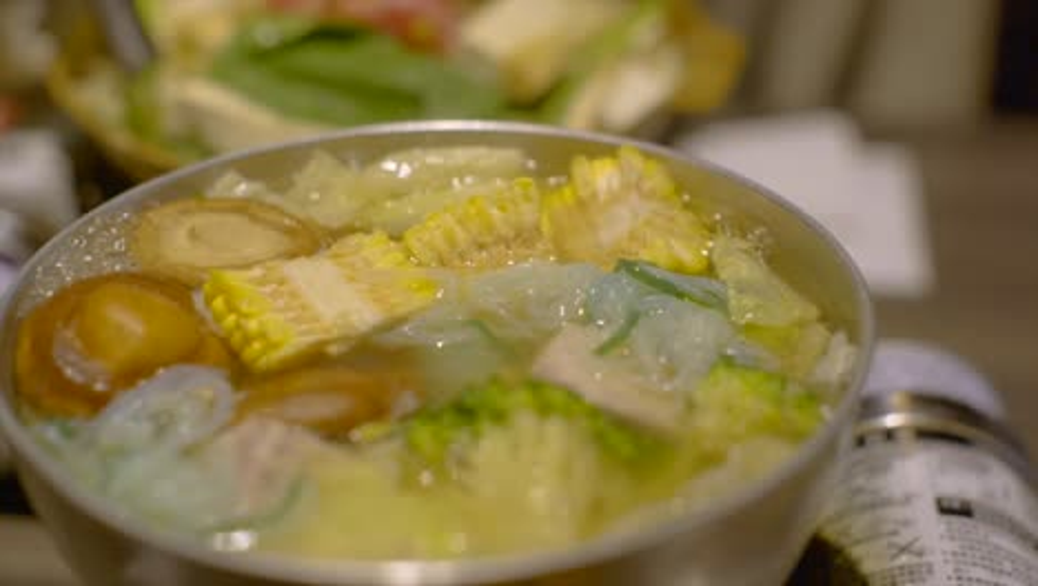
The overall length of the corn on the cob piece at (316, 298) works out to 0.047 meters.
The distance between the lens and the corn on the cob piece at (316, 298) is 0.379 meters.
